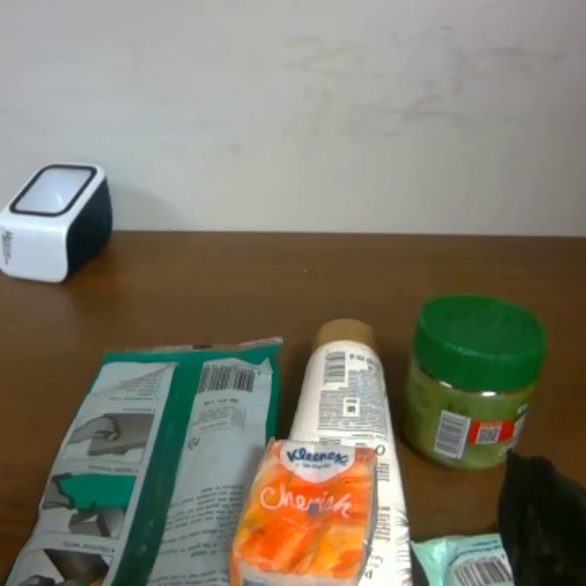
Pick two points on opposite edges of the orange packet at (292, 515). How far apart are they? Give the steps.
Physical size ≈ 5.4 cm
Opposite edges: (244, 511), (374, 523)
Size in the image = √((374 − 244)² + (523 − 511)²) = 131 px
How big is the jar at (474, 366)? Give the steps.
Physical size ≈ 9.9 cm
Opposite edges: (449, 466), (491, 299)
Size in the image = √((491 − 449)² + (466 − 299)²) = 172 px
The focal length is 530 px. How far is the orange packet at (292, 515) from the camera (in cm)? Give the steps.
Distance from the camera = focal length × physical size / size in the image = 530 × 5.4 / 131 = 21.8 cm
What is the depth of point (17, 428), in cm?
35.6
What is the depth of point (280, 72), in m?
0.542
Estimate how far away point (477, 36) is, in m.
0.503
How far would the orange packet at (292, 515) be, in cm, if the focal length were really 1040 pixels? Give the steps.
Distance from the camera = focal length × physical size / size in the image = 1040 × 5.4 / 131 = 42.9 cm
